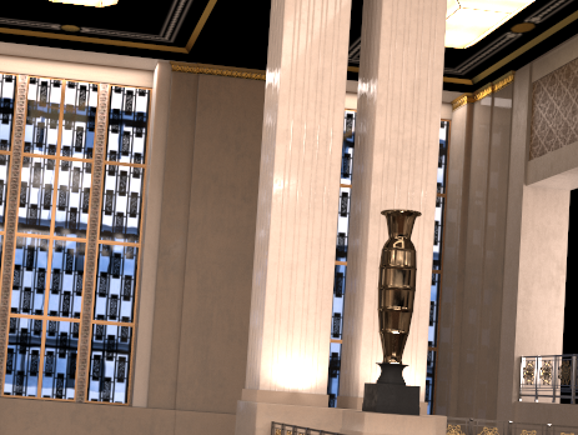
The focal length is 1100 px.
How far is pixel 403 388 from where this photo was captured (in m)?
9.84

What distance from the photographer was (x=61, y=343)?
17747mm

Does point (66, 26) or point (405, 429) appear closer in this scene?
point (405, 429)

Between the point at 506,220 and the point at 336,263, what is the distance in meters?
2.98

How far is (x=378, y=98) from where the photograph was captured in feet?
38.5

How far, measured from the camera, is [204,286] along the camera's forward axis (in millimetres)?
17803

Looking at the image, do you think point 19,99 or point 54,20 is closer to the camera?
point 54,20

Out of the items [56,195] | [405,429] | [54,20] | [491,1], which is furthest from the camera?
[56,195]

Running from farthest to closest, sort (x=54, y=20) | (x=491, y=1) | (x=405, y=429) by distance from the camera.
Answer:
(x=54, y=20) → (x=491, y=1) → (x=405, y=429)

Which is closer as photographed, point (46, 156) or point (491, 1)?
point (491, 1)

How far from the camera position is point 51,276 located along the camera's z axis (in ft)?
58.6

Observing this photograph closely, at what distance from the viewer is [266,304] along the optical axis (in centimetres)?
1114

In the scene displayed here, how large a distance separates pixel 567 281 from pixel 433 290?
2.48 m

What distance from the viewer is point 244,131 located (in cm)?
1832

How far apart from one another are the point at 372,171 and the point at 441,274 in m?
8.21

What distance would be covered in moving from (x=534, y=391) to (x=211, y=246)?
5.47 metres

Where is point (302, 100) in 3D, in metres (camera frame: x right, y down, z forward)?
(0.13, -1.19, 11.55)

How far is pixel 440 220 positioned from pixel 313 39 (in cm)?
853

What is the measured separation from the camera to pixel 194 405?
17489 mm

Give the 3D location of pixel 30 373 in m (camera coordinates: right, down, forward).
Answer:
(-4.22, 2.53, 17.56)

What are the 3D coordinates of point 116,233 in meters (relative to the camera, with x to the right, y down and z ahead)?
(-2.87, 0.25, 18.23)

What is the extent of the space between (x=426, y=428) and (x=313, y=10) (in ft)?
14.9

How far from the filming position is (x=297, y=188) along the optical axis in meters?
11.4
